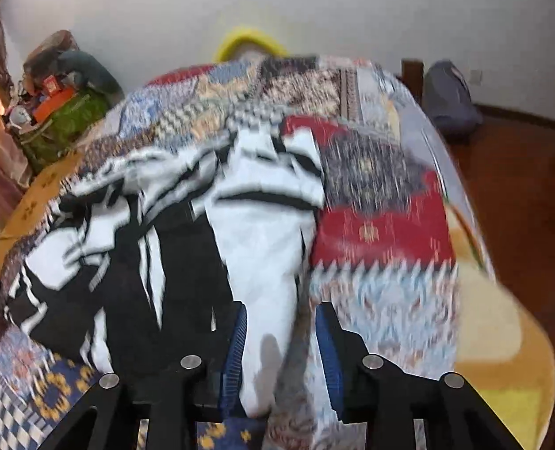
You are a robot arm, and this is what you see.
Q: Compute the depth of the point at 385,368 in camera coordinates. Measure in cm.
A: 6.9 cm
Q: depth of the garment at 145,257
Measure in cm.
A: 22.4 cm
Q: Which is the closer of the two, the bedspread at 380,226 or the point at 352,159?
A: The bedspread at 380,226
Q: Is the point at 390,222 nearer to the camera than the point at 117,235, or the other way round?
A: The point at 390,222
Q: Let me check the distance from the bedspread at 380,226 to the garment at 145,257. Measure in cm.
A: 19.9 cm
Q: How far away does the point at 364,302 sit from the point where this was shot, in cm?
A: 17.6 cm
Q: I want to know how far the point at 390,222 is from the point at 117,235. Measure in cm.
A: 26.3 cm
